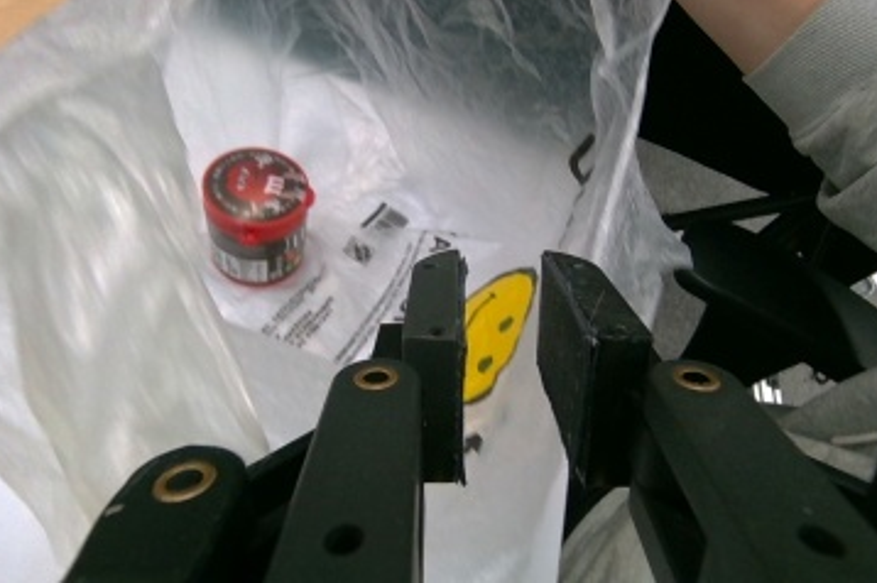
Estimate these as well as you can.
The estimated length of the jar located at 253,216 is 0.092 meters.
Seen from the camera, the jar located at 253,216 lies at a depth of 0.319 meters.
Width-wise, the jar located at 253,216 comes in at 0.059 meters.
